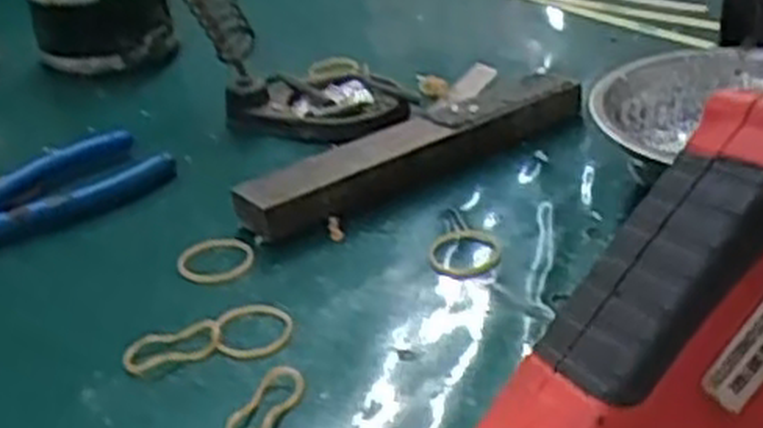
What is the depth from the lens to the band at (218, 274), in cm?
40.7
